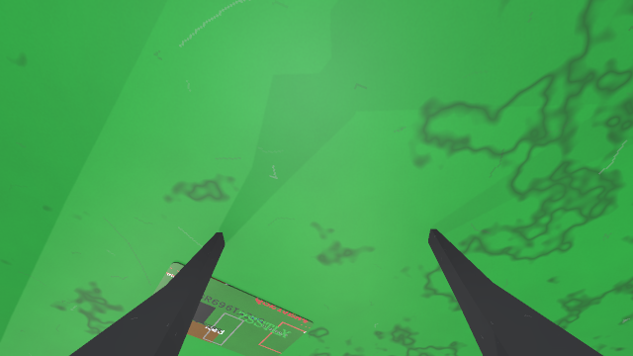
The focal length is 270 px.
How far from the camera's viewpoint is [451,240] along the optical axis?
5.00 inches

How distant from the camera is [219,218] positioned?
122mm

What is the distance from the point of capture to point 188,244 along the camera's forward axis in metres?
0.130

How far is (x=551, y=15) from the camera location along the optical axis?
83mm

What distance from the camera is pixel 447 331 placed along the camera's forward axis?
0.161m

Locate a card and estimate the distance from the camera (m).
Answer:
(241, 319), 0.157 m

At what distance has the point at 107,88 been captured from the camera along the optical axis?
0.095 m

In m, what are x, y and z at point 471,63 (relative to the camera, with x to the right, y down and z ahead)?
(0.051, -0.038, 0.090)

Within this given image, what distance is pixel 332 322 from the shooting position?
0.158m

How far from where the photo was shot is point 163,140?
0.343ft
